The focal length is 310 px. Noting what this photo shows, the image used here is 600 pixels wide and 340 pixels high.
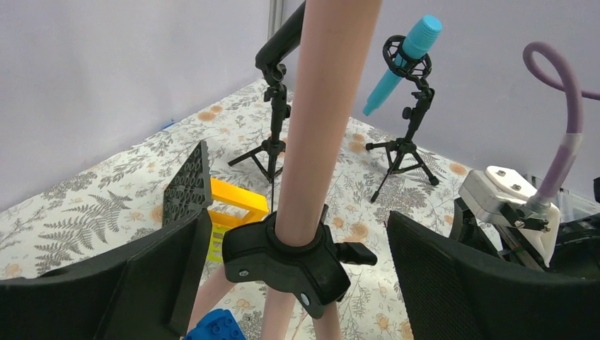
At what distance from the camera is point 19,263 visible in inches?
15.81

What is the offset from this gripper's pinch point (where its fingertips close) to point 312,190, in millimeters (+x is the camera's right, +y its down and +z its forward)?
(6, -12, -35)

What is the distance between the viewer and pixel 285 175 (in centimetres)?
11.5

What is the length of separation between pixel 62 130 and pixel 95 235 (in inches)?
7.16

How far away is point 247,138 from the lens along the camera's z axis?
672mm

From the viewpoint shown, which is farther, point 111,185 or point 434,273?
point 111,185

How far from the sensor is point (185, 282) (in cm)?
11.5

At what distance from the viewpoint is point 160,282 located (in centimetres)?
9.6

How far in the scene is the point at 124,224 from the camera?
1.534 ft

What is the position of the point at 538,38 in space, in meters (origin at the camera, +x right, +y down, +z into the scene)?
(0.460, -0.261, 0.583)

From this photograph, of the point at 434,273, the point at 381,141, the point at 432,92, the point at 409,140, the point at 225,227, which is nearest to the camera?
the point at 434,273

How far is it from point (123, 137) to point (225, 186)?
30.0cm

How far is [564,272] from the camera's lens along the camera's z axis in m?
0.239

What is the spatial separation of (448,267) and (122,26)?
0.588 m

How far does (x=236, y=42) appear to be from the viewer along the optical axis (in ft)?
2.452

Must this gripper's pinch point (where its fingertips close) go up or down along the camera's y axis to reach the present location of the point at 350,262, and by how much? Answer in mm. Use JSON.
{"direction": "down", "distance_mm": 27}

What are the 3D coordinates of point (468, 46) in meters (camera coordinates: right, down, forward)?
(0.359, -0.272, 0.646)

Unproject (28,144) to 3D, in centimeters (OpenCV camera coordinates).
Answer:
(-40.9, -4.3, 45.1)

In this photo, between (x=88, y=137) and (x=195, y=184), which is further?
(x=88, y=137)

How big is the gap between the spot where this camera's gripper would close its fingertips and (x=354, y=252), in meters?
0.036

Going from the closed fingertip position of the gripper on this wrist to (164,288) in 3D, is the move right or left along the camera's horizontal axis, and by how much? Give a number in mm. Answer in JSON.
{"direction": "left", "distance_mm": 42}

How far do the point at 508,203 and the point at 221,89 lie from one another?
2.311 feet

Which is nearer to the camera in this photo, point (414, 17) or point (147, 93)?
point (147, 93)

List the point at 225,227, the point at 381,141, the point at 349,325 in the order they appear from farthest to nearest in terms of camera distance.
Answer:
the point at 381,141, the point at 225,227, the point at 349,325

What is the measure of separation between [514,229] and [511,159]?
0.583 metres

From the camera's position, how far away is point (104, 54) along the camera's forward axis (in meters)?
0.485
